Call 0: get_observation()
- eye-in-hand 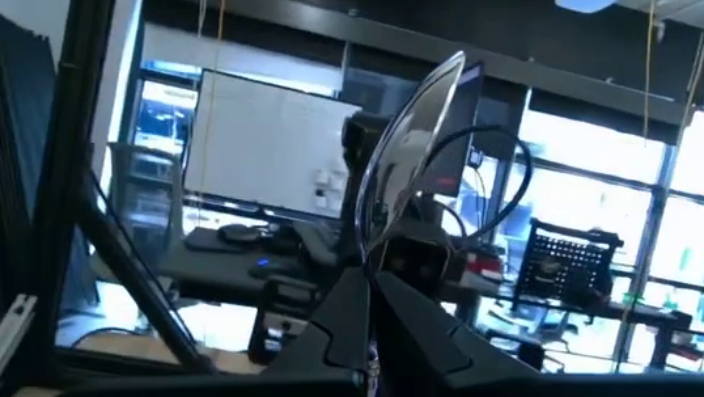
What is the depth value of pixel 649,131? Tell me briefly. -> 376 centimeters from the camera.
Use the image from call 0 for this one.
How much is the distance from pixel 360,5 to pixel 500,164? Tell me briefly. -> Best guess: 172 centimeters.
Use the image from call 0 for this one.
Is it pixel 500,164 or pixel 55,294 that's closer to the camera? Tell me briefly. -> Going with pixel 55,294.
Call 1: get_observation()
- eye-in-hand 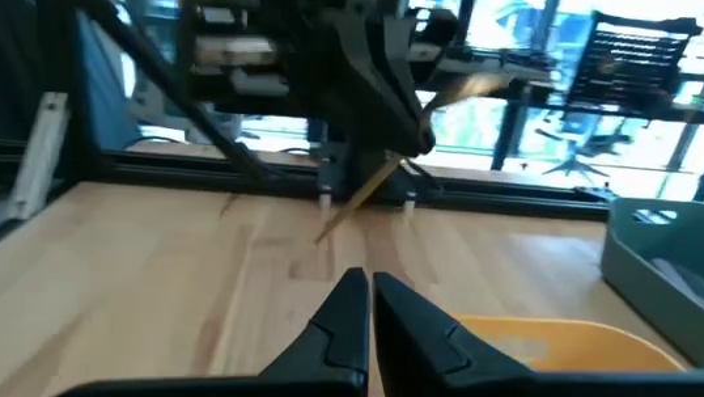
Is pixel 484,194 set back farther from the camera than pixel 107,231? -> Yes
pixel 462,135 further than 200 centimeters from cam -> Yes
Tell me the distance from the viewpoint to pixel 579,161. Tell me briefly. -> Somewhere near 318 centimeters.
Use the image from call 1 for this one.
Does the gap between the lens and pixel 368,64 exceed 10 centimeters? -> Yes
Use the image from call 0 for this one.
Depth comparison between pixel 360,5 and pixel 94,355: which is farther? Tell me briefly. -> Looks like pixel 360,5.
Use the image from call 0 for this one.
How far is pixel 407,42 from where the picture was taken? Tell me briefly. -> 344 centimeters.
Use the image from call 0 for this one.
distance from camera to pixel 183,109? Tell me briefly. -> Close to 320 centimeters.
